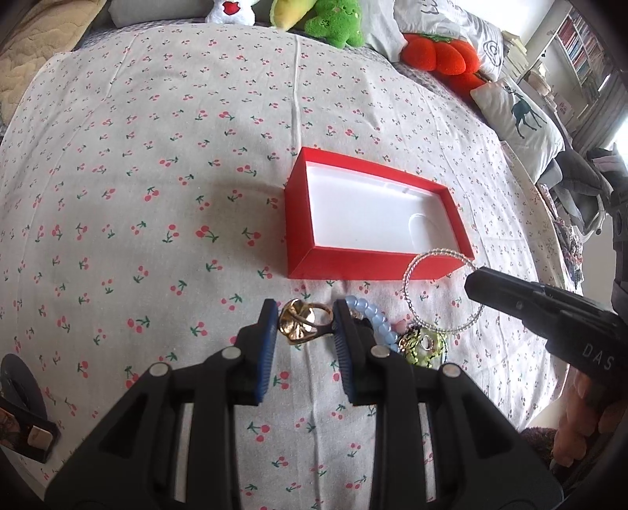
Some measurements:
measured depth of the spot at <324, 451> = 13.2 cm
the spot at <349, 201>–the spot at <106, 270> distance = 20.9 cm
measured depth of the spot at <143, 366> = 12.6 cm
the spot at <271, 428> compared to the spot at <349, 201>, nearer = The spot at <271, 428>
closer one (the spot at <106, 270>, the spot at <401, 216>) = The spot at <106, 270>
